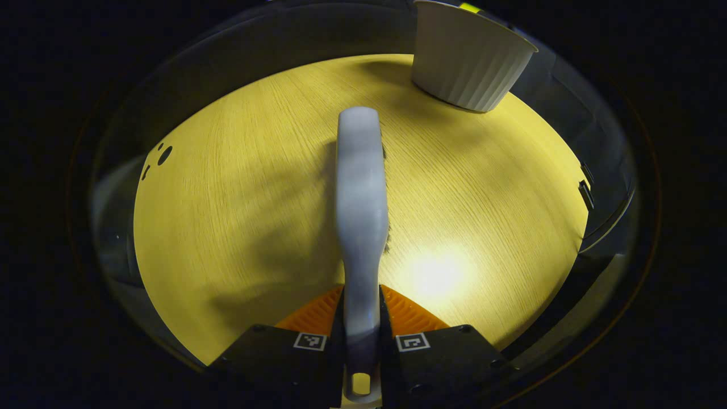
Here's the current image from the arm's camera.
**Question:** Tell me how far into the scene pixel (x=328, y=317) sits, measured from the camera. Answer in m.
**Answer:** 0.088 metres.

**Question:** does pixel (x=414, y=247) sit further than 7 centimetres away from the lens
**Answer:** Yep.

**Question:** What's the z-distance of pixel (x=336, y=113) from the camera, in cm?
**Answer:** 20.0 centimetres.

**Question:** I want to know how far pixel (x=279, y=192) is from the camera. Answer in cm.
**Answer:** 16.2 centimetres.

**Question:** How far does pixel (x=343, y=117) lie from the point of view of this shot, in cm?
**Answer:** 13.2 centimetres.

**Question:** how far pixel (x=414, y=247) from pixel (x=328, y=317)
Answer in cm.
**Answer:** 9.4 centimetres.

